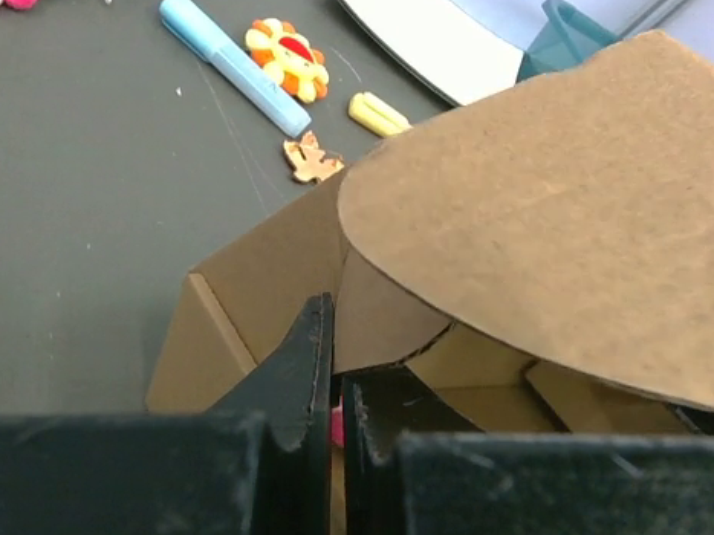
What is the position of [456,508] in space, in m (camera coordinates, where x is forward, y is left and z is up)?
(0.032, -0.005, -0.012)

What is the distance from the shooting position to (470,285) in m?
0.070

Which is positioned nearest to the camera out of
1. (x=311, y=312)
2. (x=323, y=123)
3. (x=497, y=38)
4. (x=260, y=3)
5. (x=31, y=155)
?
(x=311, y=312)

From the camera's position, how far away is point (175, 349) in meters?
0.217

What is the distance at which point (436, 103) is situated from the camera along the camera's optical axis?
0.537 meters

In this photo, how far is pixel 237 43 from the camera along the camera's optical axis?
1.323ft

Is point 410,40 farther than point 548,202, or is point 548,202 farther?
point 410,40

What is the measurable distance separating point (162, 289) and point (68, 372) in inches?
2.25

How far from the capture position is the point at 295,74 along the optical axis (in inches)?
15.69

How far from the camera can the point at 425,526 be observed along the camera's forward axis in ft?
0.103

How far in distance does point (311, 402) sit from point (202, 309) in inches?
4.75

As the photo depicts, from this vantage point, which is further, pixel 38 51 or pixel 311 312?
pixel 38 51

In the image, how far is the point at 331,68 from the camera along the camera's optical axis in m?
0.462

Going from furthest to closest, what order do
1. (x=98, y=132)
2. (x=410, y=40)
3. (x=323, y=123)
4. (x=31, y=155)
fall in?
1. (x=410, y=40)
2. (x=323, y=123)
3. (x=98, y=132)
4. (x=31, y=155)

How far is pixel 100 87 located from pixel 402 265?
29.1 cm

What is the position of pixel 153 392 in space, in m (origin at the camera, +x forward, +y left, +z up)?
(0.234, 0.080, -0.049)

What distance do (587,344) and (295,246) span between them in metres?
0.108

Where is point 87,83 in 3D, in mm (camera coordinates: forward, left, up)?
(304, 142, 97)

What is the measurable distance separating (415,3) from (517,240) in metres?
0.593

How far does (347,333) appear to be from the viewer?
112 mm

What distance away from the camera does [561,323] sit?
2.58 inches

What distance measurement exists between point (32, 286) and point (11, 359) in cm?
3.2

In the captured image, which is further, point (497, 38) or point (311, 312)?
point (497, 38)
